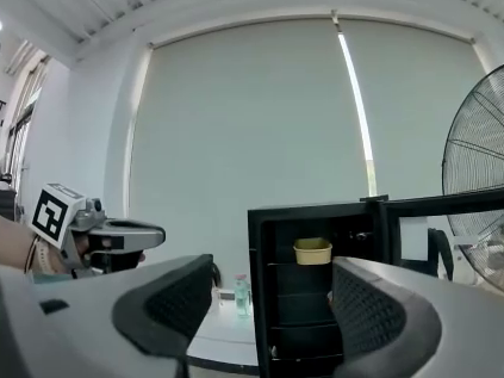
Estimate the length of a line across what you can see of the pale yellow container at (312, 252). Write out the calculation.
Actual span ≈ 10.6 cm
Edge pixels: (294, 251), (330, 251)
Apparent span = 330 − 294 = 36 px
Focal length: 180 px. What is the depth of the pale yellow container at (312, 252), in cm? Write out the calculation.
Depth = focal length × actual span / apparent span = 180 × 10.6 / 36 = 53.0 cm
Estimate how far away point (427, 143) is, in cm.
104.5
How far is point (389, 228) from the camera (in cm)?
40.1
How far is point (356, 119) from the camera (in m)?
1.118
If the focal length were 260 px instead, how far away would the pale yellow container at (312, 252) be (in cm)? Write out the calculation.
Depth = focal length × actual span / apparent span = 260 × 10.6 / 36 = 76.6 cm
